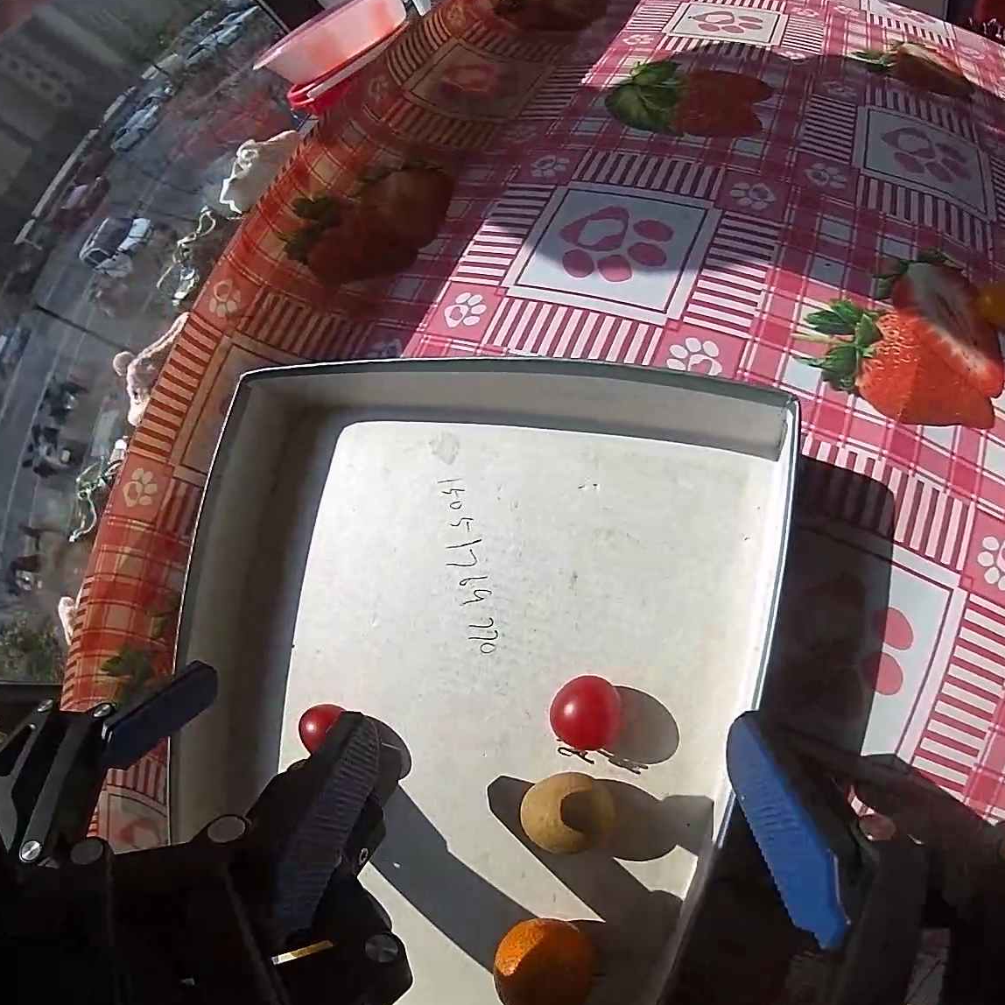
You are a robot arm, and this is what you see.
**Fingers open to 4 centimetres. Is the red cherry tomato at (586,713) too wide for them?
A: No
B: Yes**
A: No

**Going by the picture alone, is the orange at (546,961) up or down from the red cherry tomato at (586,713)? Pick one.
A: up
B: down**
B: down

**camera frame: the location of the brown fruit at (565,811) relative to the orange at (546,961), as left/right, up/down, forward/back distances?
A: 0.6 centimetres to the right / 4.9 centimetres down / 1.1 centimetres forward
B: 0.6 centimetres to the right / 4.9 centimetres up / 1.1 centimetres forward**
B: 0.6 centimetres to the right / 4.9 centimetres up / 1.1 centimetres forward

